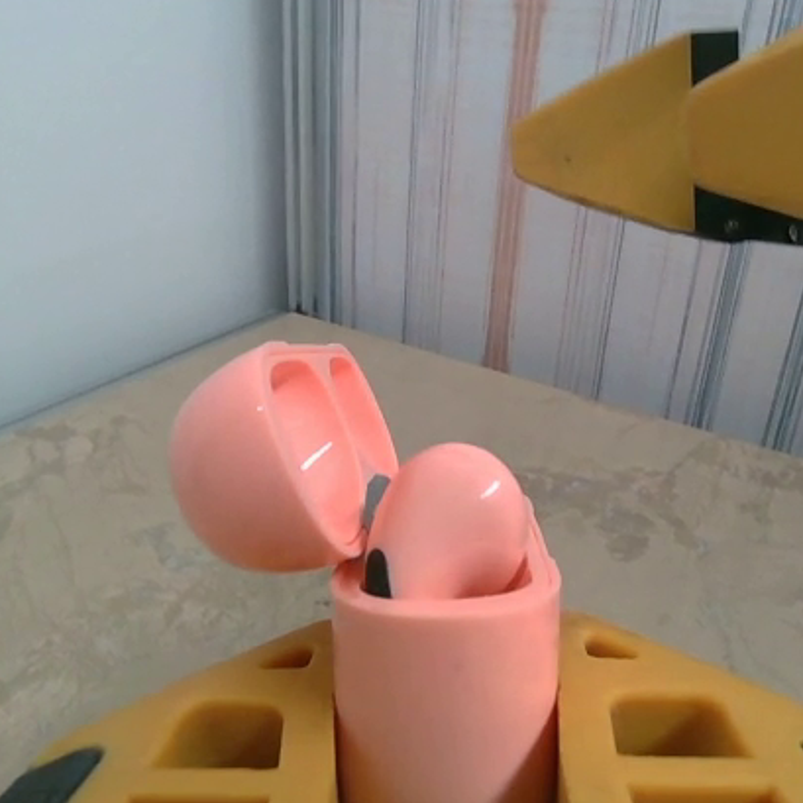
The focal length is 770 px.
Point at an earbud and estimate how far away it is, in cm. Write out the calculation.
Position in the image: (448, 536)
Opposite edges: (372, 521), (529, 521)
Apparent size = 529 − 372 = 157 px
Actual size ≈ 1.5 cm
Distance from the camera = focal length × actual size ÷ apparent size = 770 × 1.5 ÷ 157 = 7.4 cm
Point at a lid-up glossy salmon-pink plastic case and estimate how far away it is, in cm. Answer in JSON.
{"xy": [442, 682], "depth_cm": 6.1}
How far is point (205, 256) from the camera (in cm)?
87.3
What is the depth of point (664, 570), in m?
0.501
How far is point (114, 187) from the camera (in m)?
0.745
